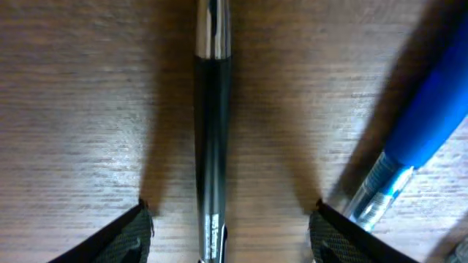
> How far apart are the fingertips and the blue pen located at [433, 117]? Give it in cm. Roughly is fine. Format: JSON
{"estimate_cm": 7}
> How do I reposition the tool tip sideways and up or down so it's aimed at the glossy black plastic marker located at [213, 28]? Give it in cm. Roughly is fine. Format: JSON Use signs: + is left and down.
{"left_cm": 0, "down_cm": -7}
